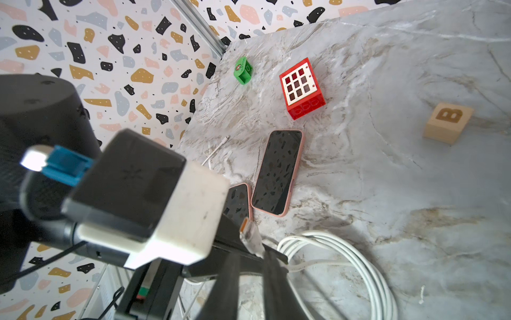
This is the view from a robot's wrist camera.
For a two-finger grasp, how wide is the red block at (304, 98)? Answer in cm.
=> Close to 6.2 cm.
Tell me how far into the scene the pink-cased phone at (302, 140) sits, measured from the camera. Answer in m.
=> I'd say 0.318 m.
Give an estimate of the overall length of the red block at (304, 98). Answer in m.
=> I make the red block at (304, 98) about 0.097 m.
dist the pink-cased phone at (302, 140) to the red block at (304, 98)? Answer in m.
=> About 0.071 m.
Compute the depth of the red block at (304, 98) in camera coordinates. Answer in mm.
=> Around 320 mm.
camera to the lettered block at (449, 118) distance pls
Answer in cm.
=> Looks like 19.8 cm.
